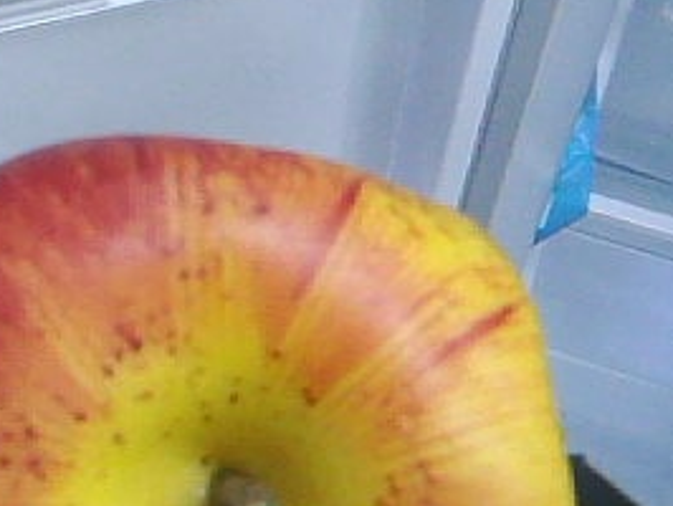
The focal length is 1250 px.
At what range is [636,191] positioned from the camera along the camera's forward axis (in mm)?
1320

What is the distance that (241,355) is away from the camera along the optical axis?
3.79 inches

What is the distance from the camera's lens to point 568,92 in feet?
2.308

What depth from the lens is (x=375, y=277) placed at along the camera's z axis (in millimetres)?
99

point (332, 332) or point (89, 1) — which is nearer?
point (332, 332)

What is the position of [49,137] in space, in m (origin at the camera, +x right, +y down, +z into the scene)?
(-0.123, -0.050, 0.530)

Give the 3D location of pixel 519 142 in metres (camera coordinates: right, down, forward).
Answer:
(0.096, -0.059, 0.678)

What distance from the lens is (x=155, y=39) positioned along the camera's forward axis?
514mm

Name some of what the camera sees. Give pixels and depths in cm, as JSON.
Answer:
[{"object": "apple", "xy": [178, 418], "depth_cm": 9.5}]

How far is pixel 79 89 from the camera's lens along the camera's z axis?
20.29 inches

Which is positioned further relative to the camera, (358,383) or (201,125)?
(201,125)

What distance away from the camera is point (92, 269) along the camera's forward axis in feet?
0.311

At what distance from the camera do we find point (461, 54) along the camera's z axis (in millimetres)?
551

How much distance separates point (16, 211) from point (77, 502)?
23mm

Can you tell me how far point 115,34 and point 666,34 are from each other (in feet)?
2.725

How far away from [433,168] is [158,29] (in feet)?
0.524

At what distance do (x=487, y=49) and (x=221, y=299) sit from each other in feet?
1.549

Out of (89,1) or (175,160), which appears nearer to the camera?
(175,160)
